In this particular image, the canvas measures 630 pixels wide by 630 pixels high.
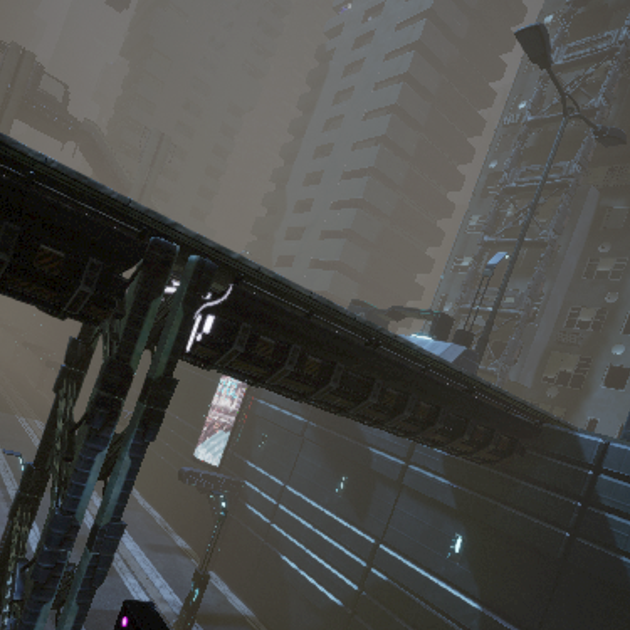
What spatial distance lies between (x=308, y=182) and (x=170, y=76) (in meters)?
26.3

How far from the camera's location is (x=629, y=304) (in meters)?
31.8

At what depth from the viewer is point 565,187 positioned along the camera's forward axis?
113 feet

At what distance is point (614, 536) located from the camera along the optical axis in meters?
15.1

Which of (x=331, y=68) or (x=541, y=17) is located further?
(x=331, y=68)

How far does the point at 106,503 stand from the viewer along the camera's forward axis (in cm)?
941

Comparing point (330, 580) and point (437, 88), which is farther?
point (437, 88)

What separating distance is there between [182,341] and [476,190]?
36.2 m

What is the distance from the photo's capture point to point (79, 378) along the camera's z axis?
1133cm

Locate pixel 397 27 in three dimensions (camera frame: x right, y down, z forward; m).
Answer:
(7.18, -27.08, 57.27)

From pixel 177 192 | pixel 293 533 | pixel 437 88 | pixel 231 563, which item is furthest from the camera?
pixel 177 192

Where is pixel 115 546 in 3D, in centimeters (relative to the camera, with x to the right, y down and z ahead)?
(-388, 450, 950)

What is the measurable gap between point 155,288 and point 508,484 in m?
13.3

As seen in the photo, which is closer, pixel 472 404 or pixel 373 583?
pixel 472 404

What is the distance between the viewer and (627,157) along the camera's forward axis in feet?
117

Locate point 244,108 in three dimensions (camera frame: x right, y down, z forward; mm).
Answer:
(-10489, -28043, 77751)

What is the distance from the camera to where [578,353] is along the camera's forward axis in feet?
107

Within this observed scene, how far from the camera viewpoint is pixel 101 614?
58.3 ft

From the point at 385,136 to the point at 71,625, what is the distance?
49.9 meters

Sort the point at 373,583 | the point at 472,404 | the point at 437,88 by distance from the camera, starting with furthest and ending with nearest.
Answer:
the point at 437,88
the point at 373,583
the point at 472,404

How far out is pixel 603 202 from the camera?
1386 inches

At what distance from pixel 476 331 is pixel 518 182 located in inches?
386

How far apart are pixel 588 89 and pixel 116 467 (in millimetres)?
37476
